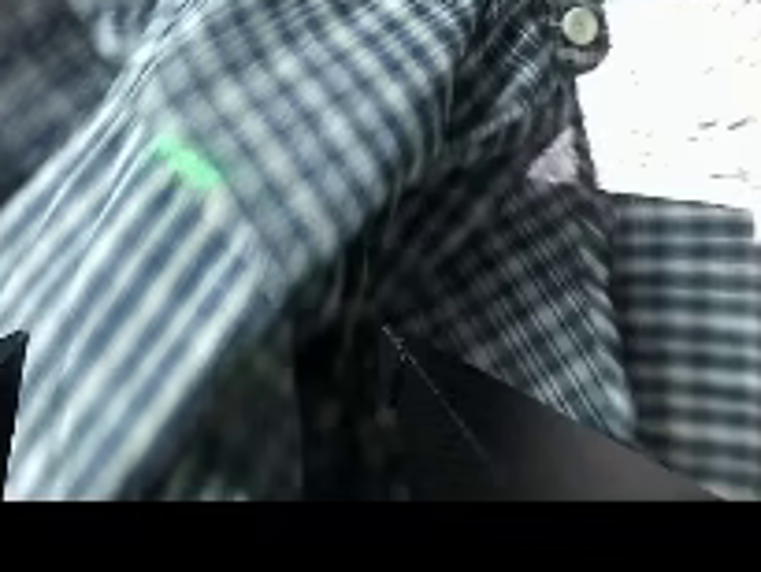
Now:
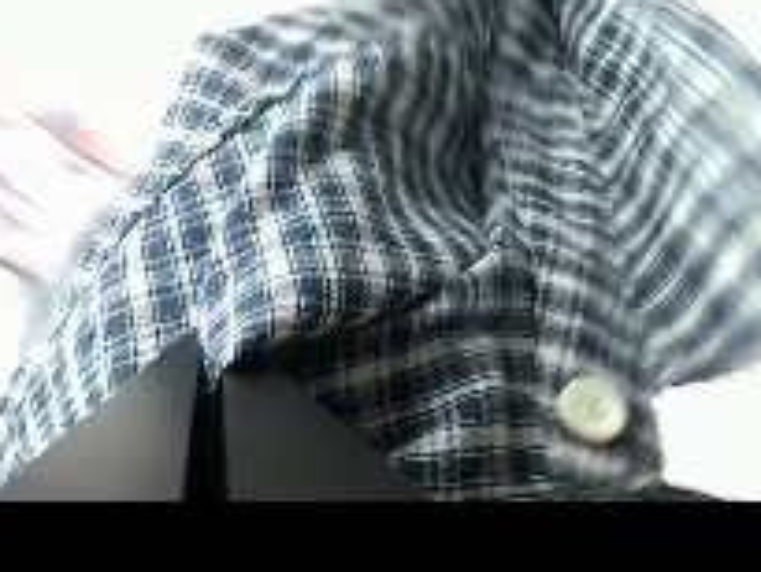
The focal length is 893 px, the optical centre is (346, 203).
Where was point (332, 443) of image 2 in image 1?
on the gripper
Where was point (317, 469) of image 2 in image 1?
on the gripper
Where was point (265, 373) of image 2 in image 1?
on the gripper
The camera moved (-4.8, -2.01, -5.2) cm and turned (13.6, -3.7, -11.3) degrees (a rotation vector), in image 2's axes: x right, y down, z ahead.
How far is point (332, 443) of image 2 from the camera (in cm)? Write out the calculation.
Match in image 1: it moves with the camera, so can't triangulate
Depth ≈ 11.3 cm
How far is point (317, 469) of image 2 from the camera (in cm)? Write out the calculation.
Match in image 1: it moves with the camera, so can't triangulate
Depth ≈ 10.6 cm
